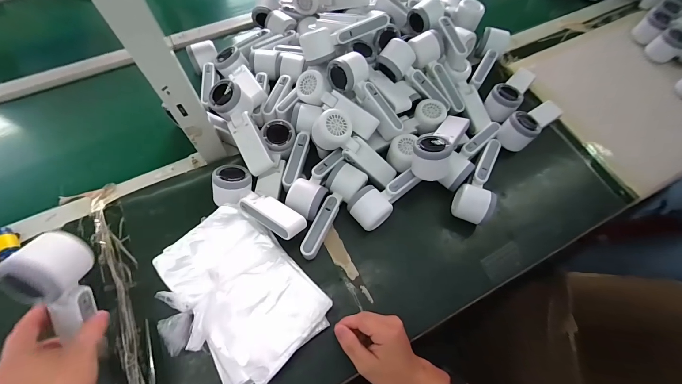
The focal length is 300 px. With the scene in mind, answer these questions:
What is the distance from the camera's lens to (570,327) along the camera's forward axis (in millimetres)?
582

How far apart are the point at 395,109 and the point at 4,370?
57.4 cm

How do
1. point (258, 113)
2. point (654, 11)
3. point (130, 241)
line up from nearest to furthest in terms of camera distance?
1. point (130, 241)
2. point (258, 113)
3. point (654, 11)

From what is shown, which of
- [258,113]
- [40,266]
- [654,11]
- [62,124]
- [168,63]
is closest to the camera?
[40,266]

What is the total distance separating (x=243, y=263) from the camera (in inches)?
16.91

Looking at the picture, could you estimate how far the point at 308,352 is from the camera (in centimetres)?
44.1

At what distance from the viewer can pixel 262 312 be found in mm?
417

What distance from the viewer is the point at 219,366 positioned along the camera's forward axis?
0.379m

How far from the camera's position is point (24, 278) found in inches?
11.23

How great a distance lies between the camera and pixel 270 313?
1.373ft

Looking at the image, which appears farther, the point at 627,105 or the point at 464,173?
the point at 627,105

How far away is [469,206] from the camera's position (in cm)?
49.8

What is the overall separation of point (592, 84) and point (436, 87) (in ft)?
1.744

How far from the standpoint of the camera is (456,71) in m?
0.601

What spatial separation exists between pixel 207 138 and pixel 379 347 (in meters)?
0.399

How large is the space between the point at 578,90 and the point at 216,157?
973mm

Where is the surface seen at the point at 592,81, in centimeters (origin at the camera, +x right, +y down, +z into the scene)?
(66.3, -29.2, 80.2)

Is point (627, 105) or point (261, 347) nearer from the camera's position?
point (261, 347)

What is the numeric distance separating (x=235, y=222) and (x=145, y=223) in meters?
0.164

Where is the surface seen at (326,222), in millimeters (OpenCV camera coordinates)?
(-22, 47, 467)

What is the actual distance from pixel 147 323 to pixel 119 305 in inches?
2.05

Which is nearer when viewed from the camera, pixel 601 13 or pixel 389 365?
pixel 389 365

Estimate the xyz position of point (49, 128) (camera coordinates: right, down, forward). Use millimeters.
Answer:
(-1083, -236, 1130)
